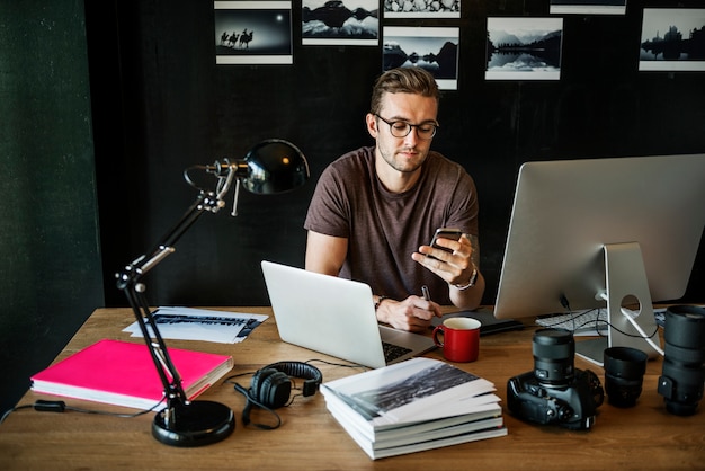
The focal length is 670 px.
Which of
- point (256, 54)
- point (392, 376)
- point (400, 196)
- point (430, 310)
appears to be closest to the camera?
point (392, 376)

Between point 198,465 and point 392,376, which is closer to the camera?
point 198,465

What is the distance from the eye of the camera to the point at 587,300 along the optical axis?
1688 mm

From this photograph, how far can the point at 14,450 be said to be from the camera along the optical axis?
117 cm

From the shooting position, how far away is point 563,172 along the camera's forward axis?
4.95ft

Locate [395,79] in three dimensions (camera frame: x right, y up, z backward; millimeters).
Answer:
(144, 518, -2221)

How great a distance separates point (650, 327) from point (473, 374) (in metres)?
0.52

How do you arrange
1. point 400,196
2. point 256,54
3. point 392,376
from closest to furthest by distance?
point 392,376 → point 400,196 → point 256,54

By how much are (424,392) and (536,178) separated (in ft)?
1.80

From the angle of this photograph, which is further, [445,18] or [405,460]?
[445,18]

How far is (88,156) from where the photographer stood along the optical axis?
2.57 meters

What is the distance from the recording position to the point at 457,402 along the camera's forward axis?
1253 millimetres

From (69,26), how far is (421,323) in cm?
176

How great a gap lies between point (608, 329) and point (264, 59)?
1727 millimetres

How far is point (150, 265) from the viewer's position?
4.06 ft

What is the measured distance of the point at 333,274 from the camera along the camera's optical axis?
2207mm

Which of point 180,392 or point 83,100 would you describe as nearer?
point 180,392

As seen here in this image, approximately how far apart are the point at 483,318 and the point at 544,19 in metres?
1.47

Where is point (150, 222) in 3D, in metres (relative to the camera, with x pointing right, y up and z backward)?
(-0.85, 0.05, -2.81)

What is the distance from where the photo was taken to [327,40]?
8.85ft

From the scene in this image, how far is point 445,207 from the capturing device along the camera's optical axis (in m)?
2.28

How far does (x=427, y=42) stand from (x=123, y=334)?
1.69m

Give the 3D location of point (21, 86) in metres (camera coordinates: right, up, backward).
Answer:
(-1.24, 0.56, -2.51)
